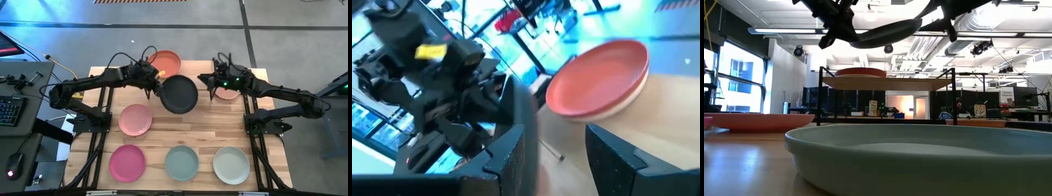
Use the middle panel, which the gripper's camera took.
- Please tell me the depth of the terracotta plate at (600,79) as seen from the camera.
(1) 0.173 m
(2) 0.367 m
(3) 0.536 m
(4) 0.252 m
- 2
- I'd like the distance from the camera to pixel (578,36).
(1) 5.606 m
(2) 3.047 m
- 2
- Give me the range from the camera to pixel (623,182).
(1) 0.031 m
(2) 0.141 m
(3) 0.066 m
- 3
- Of pixel (505,148) and pixel (578,65), which is a longer way from the camera?
(1) pixel (505,148)
(2) pixel (578,65)
- 2
- Need the camera-distance difference: pixel (596,12) minus pixel (473,148).
(1) 1.223 m
(2) 2.564 m
(3) 5.374 m
- 2
